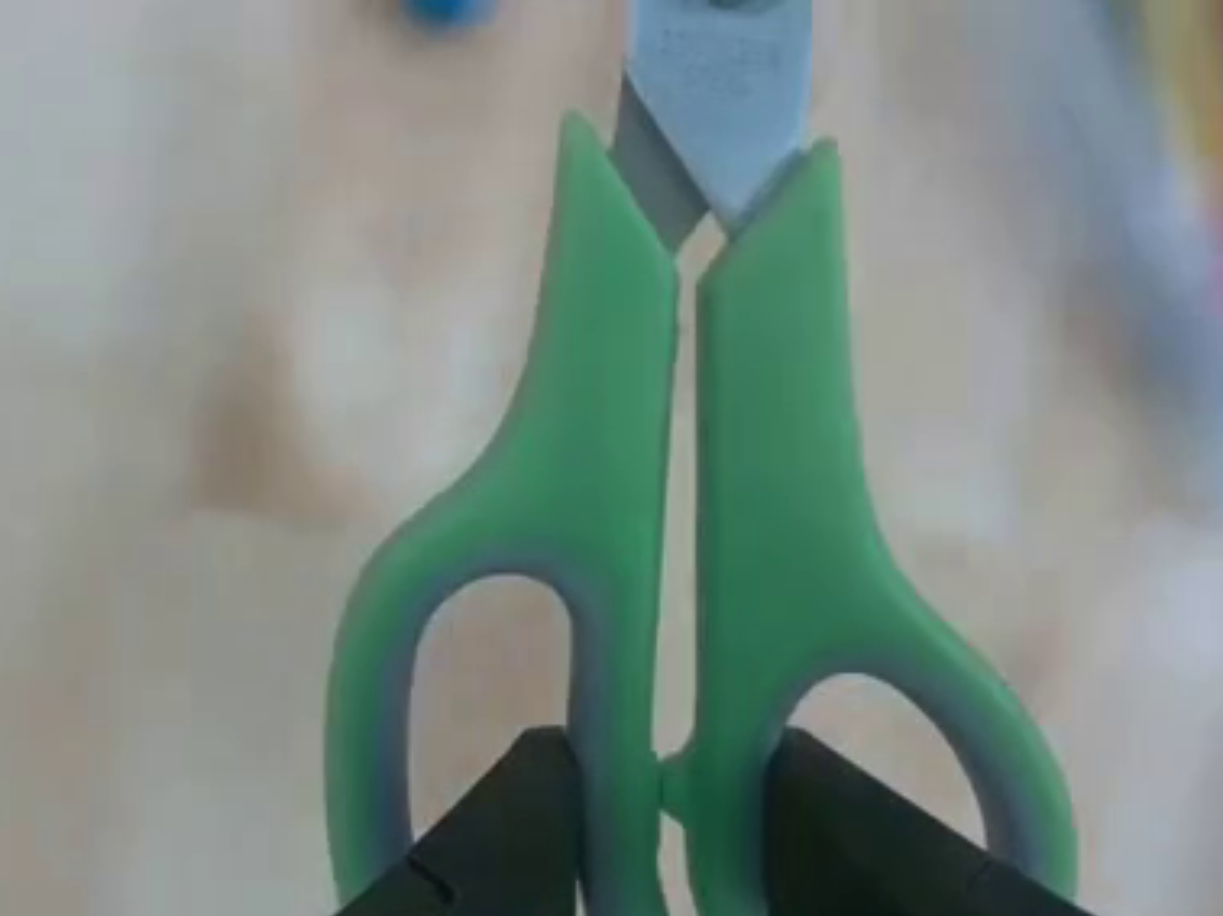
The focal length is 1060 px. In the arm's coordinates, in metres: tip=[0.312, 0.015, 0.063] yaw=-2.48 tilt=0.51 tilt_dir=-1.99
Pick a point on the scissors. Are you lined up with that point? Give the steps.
Scissors: at (816, 613)
Spot straight below the gripper: (659, 770)
Offset right in the picture ≈ 0.006 m
Offset up in the picture ≈ 0.019 m
Picture right, in the arm's axes = (cos(yaw), sin(yaw)) = (cos(-2.48), sin(-2.48)) = (-0.789, -0.614)
Picture up, in the arm's axes = (-sin(yaw), cos(yaw)) = (0.614, -0.789)
Move = offset right · picture right + offset up · picture up = 0.006 · (-0.789, -0.614) + 0.019 · (0.614, -0.789) = (0.007, -0.019) m
New position = tip + move = (0.312, 0.015) + (0.007, -0.019) = (0.319, -0.004) m
Distance to move = √(0.007² + (-0.019)²) = 0.02025 m
Lined up (within 0.02 m)? 0.02025 ≥ 0.02, so no
